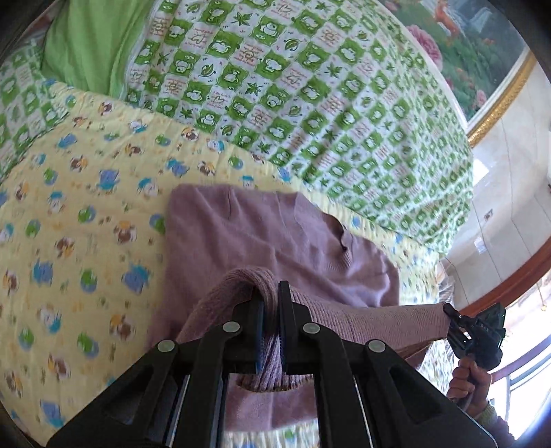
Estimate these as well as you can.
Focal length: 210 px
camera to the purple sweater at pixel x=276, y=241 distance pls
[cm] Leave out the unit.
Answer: 33.1
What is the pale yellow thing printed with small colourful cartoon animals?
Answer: It is a fabric covering spread out beneath the clothing.
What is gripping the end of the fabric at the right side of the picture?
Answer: A black handheld gripper
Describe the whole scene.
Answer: A mauve long-sleeved garment lies on pale yellow fabric printed with small cartoon animals, with a green and white patterned fabric behind it. One sleeve is being pulled out to the right by a black gripper held in a person's hand. The black fingers of another gripper reach in from the bottom of the view.
